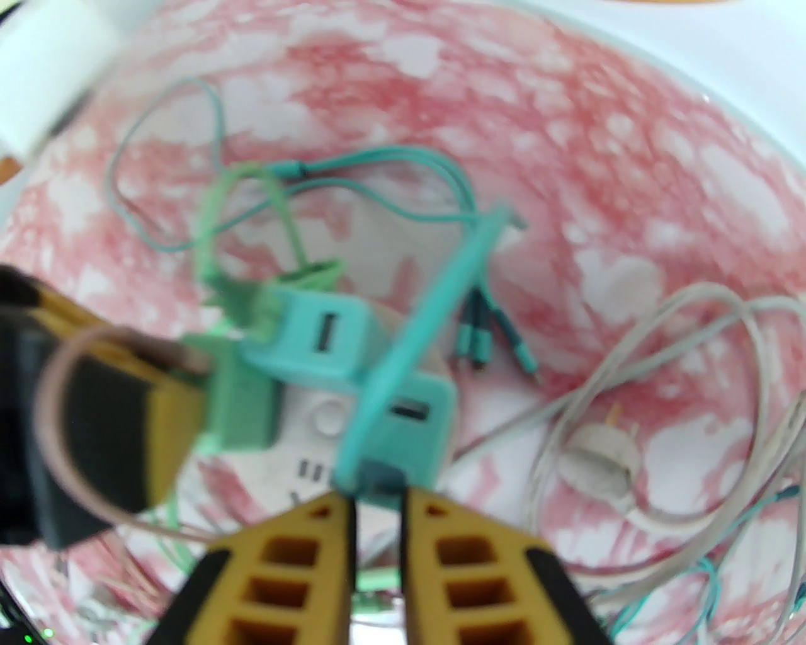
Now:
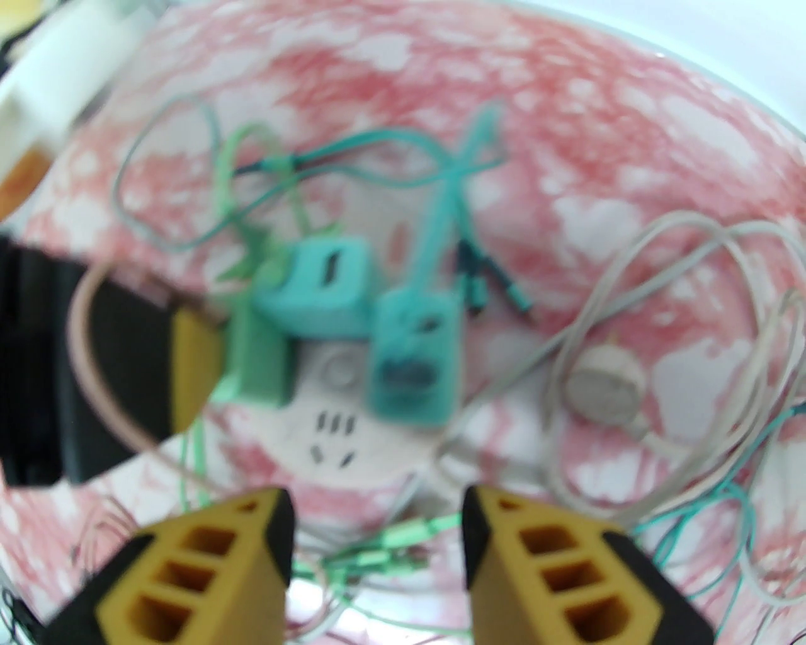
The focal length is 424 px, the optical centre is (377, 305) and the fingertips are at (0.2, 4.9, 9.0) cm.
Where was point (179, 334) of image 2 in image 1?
[156, 412]
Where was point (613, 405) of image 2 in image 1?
[604, 485]
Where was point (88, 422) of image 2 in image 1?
[62, 499]
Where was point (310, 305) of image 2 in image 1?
[300, 369]
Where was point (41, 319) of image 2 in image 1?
[2, 392]
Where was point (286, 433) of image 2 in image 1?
[266, 476]
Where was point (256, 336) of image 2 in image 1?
[241, 385]
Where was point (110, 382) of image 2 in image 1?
[82, 467]
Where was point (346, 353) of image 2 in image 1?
[336, 401]
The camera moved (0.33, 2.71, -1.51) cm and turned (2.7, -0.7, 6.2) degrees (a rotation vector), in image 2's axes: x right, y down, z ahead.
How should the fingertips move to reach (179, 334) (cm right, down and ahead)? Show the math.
Same point in image 1: (156, 412)
Lens distortion: too large to triangulate
Depth by eye ~ 10.2 cm
Right of the camera ~ -5.2 cm
Down from the camera ~ 0.8 cm
From the fingertips = (right, down, depth) - fingertips = (-5.2, 0.8, 10.2) - (0.2, 4.9, 9.0) = (-5.4, -4.1, 1.2) cm
Would the fingertips close on that exact spot? no
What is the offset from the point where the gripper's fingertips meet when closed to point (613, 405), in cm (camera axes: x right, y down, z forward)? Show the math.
Same point in image 1: (604, 485)
Lens distortion: too large to triangulate
Depth by eye ~ 14.9 cm
Right of the camera ~ 9.7 cm
Down from the camera ~ 4.1 cm
From the fingertips = (right, down, depth) - fingertips = (9.7, 4.1, 14.9) - (0.2, 4.9, 9.0) = (9.5, -0.8, 5.9) cm
Would the fingertips close on that exact spot? no
